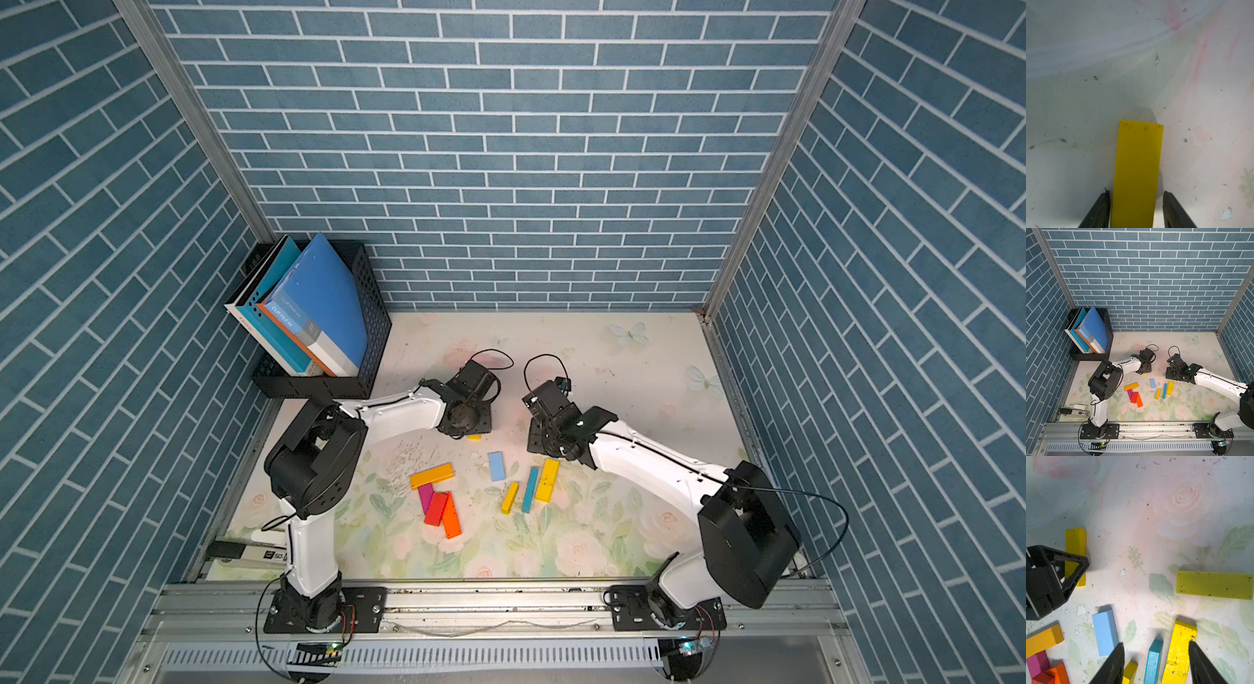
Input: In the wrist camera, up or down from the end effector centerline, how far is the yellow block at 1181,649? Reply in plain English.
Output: The gripper's vertical error to the yellow block at 1181,649, expressed in its own frame, is 7.1cm down.
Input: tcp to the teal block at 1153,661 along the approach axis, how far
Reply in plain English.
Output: Only counting the approach direction, the teal block at 1153,661 is forward of the fingertip plane by 3.8cm.
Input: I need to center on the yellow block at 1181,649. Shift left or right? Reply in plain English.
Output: The side of the gripper that the yellow block at 1181,649 is on is the right.
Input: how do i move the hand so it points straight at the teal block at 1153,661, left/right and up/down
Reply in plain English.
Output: For a straight-on approach to the teal block at 1153,661, shift the end effector 0.1cm right and 8.1cm down.
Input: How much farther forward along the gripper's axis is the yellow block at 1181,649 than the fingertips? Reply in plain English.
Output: Only counting the approach direction, the yellow block at 1181,649 is forward of the fingertip plane by 4.7cm.
